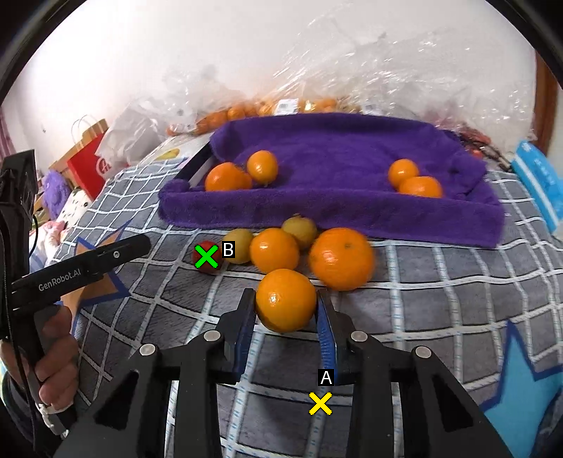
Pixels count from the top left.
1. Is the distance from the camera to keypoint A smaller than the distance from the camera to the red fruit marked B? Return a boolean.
true
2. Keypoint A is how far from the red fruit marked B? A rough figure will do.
about 0.12 m
